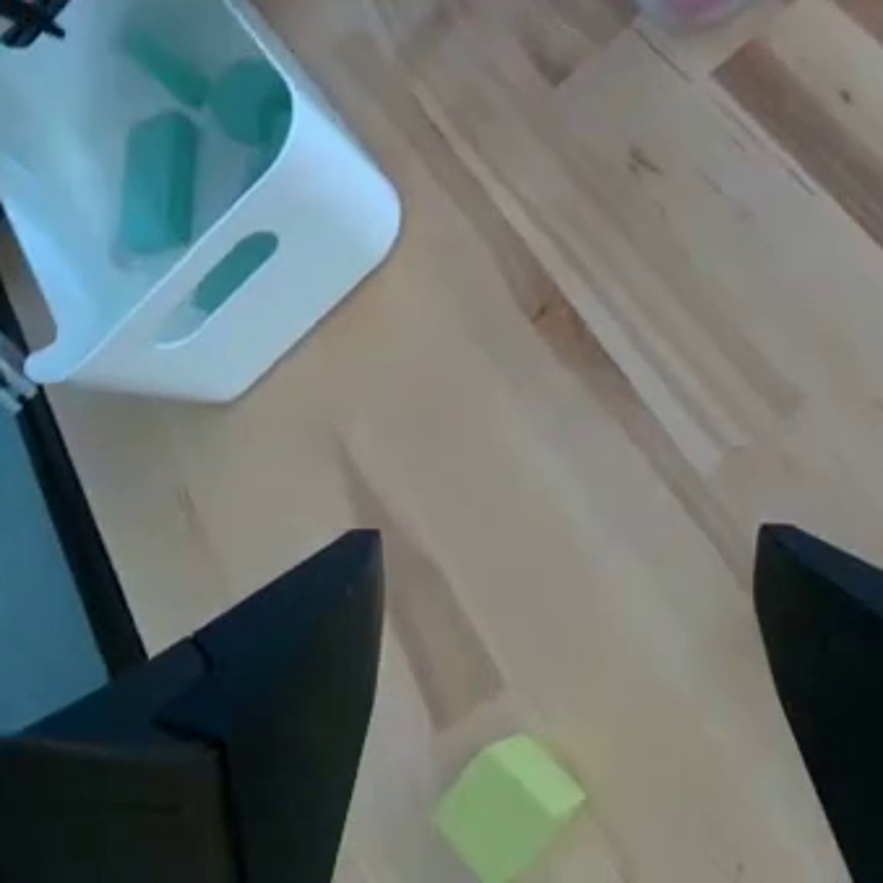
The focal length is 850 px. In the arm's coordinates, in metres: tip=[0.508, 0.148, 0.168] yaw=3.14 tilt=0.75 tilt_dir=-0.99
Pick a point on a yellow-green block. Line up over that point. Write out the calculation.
Yellow-green block: at (509, 806)
Spot straight below the gripper: (786, 599)
Error right in the picture ≈ -0.077 m
Error up in the picture ≈ -0.060 m
Picture right, in the arm's axes = (cos(yaw), sin(yaw)) = (cos(3.14), sin(3.14)) = (-1.000, 0.002)
Picture up, in the arm's axes = (-sin(yaw), cos(yaw)) = (-0.002, -1.000)
Move = error right · picture right + error up · picture up = -0.077 · (-1.000, 0.002) + (-0.060) · (-0.002, -1.000) = (0.077, 0.060) m
Target = tip + move = (0.508, 0.148) + (0.077, 0.060) = (0.585, 0.208) m
Distance to move = √(0.077² + 0.060²) = 0.098 m
Already lined up (within 0.02 m)? 0.098 ≥ 0.02, so no
